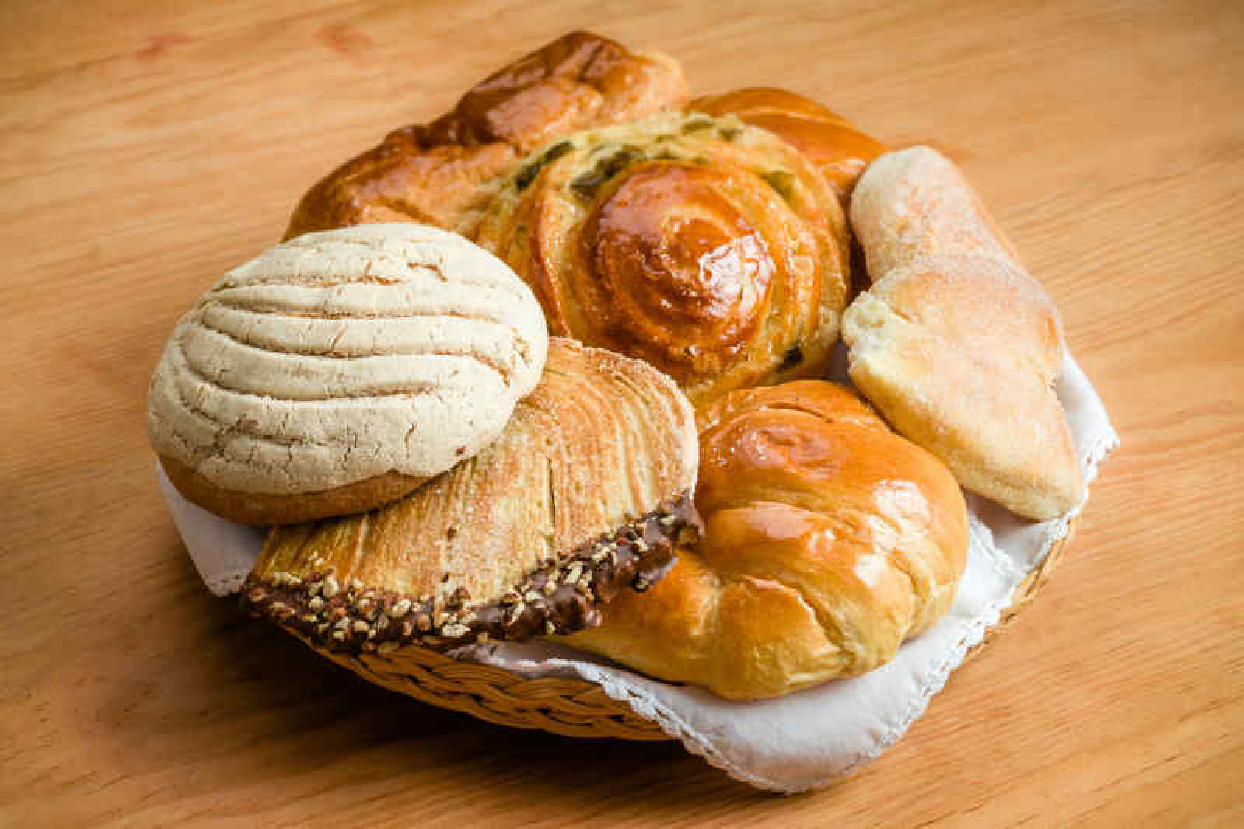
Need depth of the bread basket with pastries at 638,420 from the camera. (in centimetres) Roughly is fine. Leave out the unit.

53

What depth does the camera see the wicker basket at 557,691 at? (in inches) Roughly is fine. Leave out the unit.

21

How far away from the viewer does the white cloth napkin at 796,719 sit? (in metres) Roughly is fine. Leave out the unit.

0.53

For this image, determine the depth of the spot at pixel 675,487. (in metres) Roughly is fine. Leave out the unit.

0.52

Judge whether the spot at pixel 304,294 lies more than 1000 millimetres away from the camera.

Nope.

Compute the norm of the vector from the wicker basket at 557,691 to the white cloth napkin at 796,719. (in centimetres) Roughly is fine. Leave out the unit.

7

